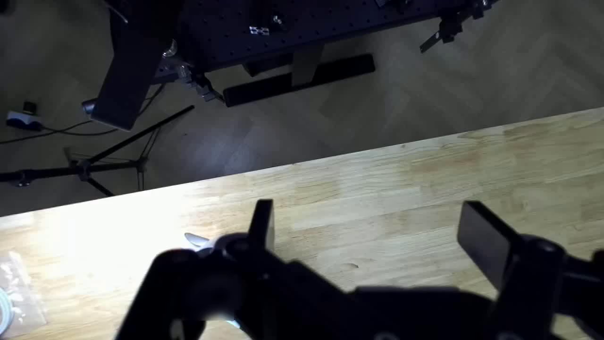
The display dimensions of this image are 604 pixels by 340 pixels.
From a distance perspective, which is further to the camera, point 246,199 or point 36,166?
point 36,166

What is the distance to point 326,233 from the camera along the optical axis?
72.1 cm

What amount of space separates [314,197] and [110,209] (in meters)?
0.411

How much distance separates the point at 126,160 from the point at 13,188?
18.58 inches

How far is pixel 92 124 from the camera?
135.8 cm

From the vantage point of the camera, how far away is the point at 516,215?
2.428ft

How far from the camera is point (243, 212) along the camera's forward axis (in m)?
0.708

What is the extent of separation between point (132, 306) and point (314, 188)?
24.75 inches

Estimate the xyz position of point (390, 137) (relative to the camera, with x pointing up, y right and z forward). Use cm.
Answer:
(14.6, 36.7, 145.8)

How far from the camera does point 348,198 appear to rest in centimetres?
71.9

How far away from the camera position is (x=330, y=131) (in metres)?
1.441

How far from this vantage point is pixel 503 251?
0.127m

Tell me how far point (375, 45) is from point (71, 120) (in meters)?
1.249

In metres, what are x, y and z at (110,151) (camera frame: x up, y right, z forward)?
(0.061, -0.574, 1.027)

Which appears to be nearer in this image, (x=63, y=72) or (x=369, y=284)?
(x=369, y=284)

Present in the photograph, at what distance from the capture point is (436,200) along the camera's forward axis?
72.9 centimetres

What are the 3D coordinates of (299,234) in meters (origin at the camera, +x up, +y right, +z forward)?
(-0.129, -0.008, 0.718)

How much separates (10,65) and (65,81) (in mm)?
205

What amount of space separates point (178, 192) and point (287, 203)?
22.1 centimetres

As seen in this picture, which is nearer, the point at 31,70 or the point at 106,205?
the point at 106,205

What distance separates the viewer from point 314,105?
143.2cm
